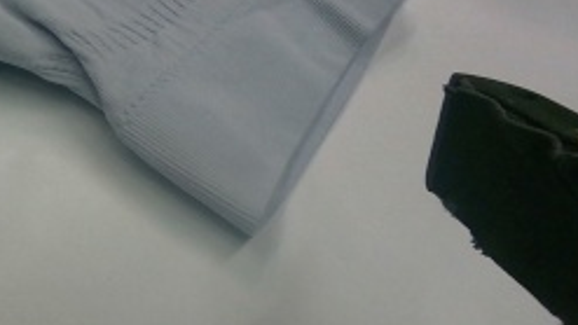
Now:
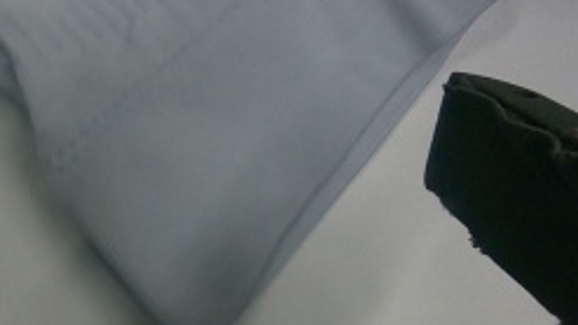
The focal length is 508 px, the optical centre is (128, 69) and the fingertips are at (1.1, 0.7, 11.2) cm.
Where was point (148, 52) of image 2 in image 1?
[171, 50]
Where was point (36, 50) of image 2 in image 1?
[96, 50]
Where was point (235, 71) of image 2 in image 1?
[228, 63]
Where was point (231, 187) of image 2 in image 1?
[245, 131]
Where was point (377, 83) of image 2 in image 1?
[330, 67]
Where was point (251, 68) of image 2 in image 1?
[239, 61]
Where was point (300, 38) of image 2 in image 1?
[268, 43]
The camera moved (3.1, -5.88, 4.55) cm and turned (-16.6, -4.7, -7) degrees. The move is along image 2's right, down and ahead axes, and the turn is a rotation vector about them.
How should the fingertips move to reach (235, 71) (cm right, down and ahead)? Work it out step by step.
Match in image 1: (228, 63)
Lens distortion: small
With the camera's turn undone = (228, 63) rotated by (16.6, 4.7, 7) degrees = (287, -74)
Shift in y = -74 − 71 = -145 px
Pixels from centre = -74 − 69 = -143 px
Depth = (focal length × move down − pixels from centre × move ahead) ÷ shift = (508 × (-5.88) − (-143) × 4.55) ÷ (-145) = (-2987.04 − (-650.65)) ÷ (-145) = -2336.39 ÷ (-145) = 16.1 cm
Right of the camera = (x − centre x) × depth ÷ focal length = (235 − 128) × 16.1 ÷ 508 = 3.4 cm
Down from the camera = (y − centre y) × depth ÷ focal length = (71 − 69) × 16.1 ÷ 508 = 0.1 cm
Offset = (right, down, depth) − fingertips = (3.4, 0.1, 16.1) − (1.1, 0.7, 11.2) = (2.3, -0.6, 4.9) cm
Between the fingers? no
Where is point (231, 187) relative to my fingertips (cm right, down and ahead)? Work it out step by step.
Match in image 1: (245, 131)
Lens distortion: small
With the camera's turn undone = (245, 131) rotated by (16.6, 4.7, 7) degrees = (291, 0)
Shift in y = 0 − 187 = -187 px
Pixels from centre = 0 − 69 = -69 px
Depth = (focal length × move down − pixels from centre × move ahead) ÷ shift = (508 × (-5.88) − (-69) × 4.55) ÷ (-187) = (-2987.04 − (-313.95)) ÷ (-187) = -2673.09 ÷ (-187) = 14.3 cm
Right of the camera = (x − centre x) × depth ÷ focal length = (231 − 128) × 14.3 ÷ 508 = 2.9 cm
Down from the camera = (y − centre y) × depth ÷ focal length = (187 − 69) × 14.3 ÷ 508 = 3.3 cm
Offset = (right, down, depth) − fingertips = (2.9, 3.3, 14.3) − (1.1, 0.7, 11.2) = (1.8, 2.6, 3.1) cm
Between the fingers? no
